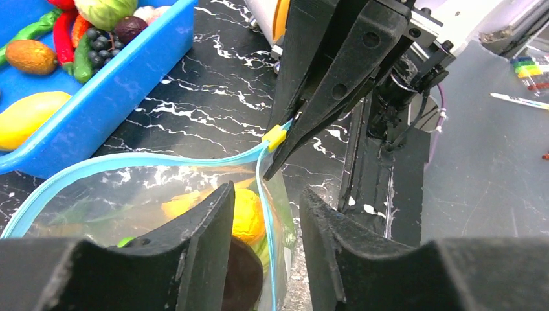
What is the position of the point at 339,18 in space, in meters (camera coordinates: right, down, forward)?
(0.037, -0.073, 0.145)

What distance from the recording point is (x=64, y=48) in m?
0.46

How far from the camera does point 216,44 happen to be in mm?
540

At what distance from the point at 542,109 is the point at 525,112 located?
0.147 ft

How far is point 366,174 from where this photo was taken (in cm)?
46.0

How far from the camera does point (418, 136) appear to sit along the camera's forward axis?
0.50m

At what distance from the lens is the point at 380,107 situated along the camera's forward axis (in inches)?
20.02

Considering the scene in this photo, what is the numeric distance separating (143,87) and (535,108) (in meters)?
0.76

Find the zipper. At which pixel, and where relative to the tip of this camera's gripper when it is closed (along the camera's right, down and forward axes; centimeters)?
(262, 188), offset (-0.3, 0.1, 3.5)

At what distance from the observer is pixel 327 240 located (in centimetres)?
8.4

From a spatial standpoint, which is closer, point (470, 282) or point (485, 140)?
point (470, 282)

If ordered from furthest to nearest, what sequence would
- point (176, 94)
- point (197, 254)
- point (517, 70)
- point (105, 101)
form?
point (517, 70), point (176, 94), point (105, 101), point (197, 254)

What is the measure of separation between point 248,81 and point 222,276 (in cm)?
42.8

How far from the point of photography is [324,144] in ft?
1.55

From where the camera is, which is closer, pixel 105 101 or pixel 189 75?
pixel 105 101

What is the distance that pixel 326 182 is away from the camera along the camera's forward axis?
444 millimetres

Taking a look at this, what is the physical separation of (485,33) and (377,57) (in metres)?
0.72

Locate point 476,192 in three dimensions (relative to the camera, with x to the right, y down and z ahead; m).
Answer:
(0.352, 0.059, 0.471)
